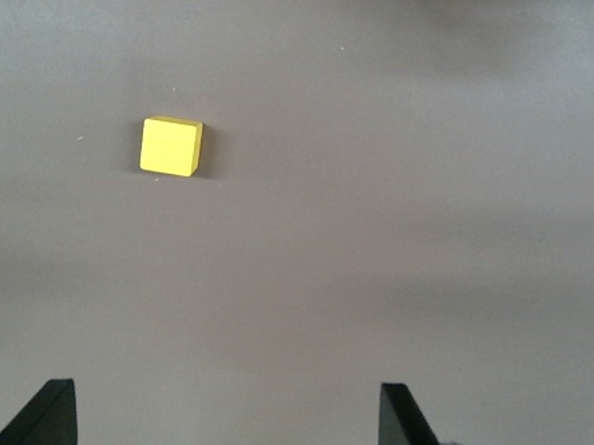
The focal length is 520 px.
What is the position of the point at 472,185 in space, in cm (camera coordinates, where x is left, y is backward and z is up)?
(-18.5, -55.5, 4.0)

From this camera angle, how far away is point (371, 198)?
55.4cm

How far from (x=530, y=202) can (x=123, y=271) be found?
0.446m

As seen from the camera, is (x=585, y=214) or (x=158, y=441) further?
(x=158, y=441)

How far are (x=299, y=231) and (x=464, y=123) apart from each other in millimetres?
205

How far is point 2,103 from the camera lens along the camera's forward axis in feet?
1.676

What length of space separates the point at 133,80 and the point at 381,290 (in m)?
0.347

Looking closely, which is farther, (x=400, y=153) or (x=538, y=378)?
(x=538, y=378)

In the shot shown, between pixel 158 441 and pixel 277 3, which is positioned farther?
pixel 158 441

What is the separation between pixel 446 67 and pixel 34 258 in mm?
483

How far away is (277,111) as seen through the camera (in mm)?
526

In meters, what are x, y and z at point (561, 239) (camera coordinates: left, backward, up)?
(-0.286, -0.576, -0.019)

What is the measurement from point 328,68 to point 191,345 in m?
0.341

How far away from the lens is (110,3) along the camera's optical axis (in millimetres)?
491

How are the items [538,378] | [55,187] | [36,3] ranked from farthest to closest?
[538,378] > [55,187] > [36,3]

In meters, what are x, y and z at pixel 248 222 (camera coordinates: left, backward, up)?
(0.053, -0.556, 0.000)

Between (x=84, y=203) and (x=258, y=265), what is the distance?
19.9 cm

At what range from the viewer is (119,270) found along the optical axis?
0.564 metres

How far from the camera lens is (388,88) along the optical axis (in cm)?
52.5

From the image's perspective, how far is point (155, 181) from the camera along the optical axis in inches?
21.24

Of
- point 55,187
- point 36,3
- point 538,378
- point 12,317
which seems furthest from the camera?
point 538,378

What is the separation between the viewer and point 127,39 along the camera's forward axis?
0.501 m

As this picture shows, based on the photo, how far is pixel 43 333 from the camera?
0.581 metres
